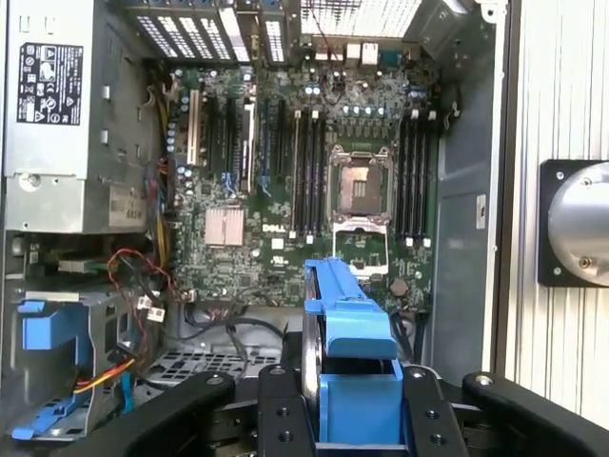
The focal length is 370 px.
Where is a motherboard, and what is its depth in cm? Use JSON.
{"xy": [305, 162], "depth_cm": 44.0}
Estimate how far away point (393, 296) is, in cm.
44.5
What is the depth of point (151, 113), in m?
0.412
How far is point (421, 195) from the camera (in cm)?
44.2
